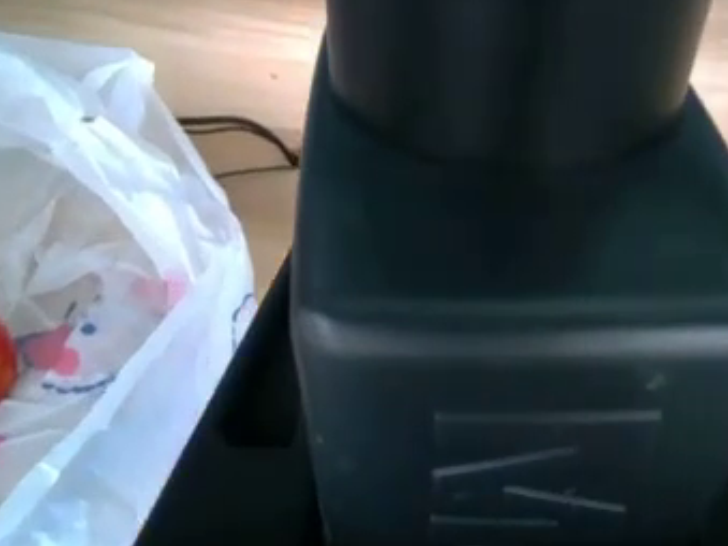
Find the depth of the bag at 134,306. Report lengths in centimeters. Just the number.
37
Find which of point 235,306 and point 41,293 lies farther from the camera.
point 41,293
Point 69,398 or point 136,424, farther from camera?
point 69,398
Work out how far point 552,190 is from the camera's viewpoint. Report lengths in centimeters. Just the number.
6
I'm checking: point 16,495 further than 30 centimetres from the camera? Return a boolean.
False
How far from the camera would you say point 35,478 is? Report lengths in centimeters. Just the number.
25
